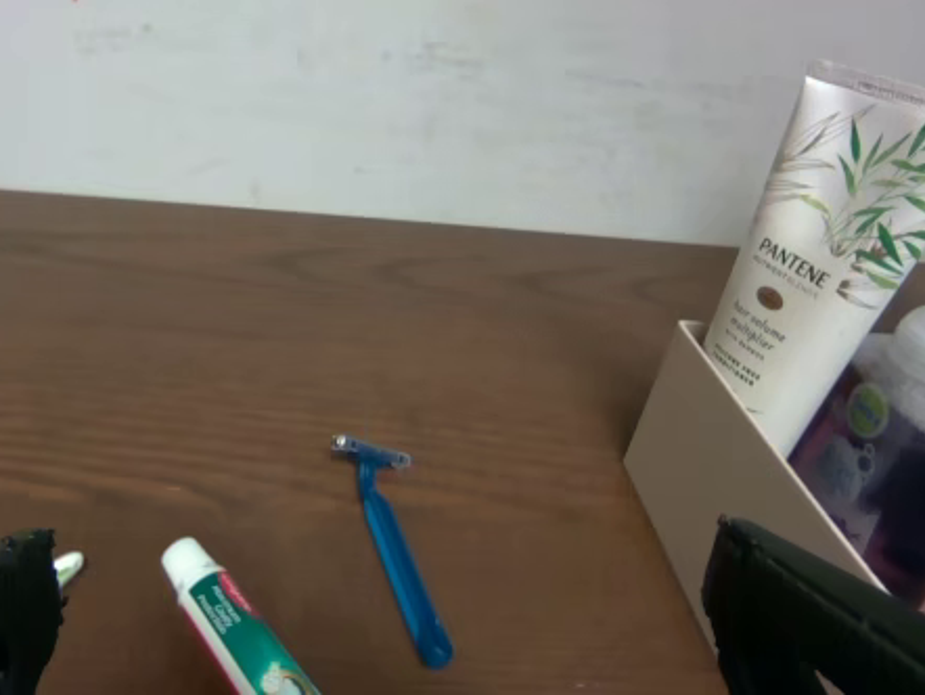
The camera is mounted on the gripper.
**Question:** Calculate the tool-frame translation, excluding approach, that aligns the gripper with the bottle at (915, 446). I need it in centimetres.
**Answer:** Right by 20.8 centimetres, then down by 8.4 centimetres

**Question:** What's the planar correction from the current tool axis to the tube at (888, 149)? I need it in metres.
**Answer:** Right by 0.180 metres, then up by 0.022 metres

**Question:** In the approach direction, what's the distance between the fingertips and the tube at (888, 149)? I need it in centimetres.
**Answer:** 16.5 centimetres

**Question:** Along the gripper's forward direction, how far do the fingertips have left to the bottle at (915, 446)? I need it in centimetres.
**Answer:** 13.8 centimetres

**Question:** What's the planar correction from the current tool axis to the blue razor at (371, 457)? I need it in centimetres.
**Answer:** Right by 0.1 centimetres, then down by 14.7 centimetres

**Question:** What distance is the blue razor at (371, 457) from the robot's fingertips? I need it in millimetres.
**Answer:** 259 millimetres

